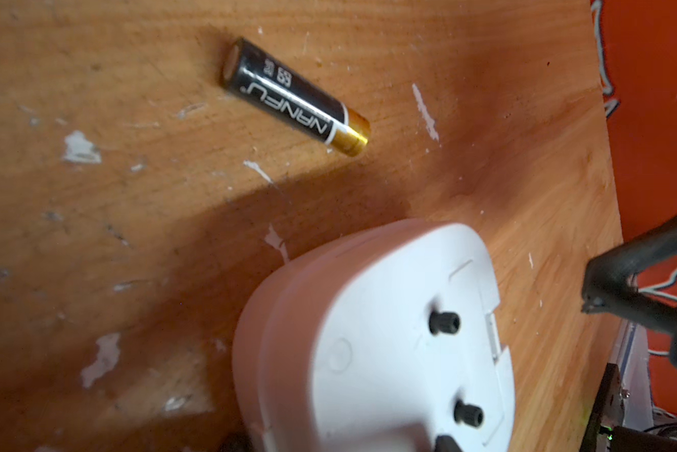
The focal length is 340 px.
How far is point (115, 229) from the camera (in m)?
0.081
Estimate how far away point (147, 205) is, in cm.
8.5
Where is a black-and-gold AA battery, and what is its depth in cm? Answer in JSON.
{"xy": [263, 81], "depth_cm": 9.4}
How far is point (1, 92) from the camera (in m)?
0.068
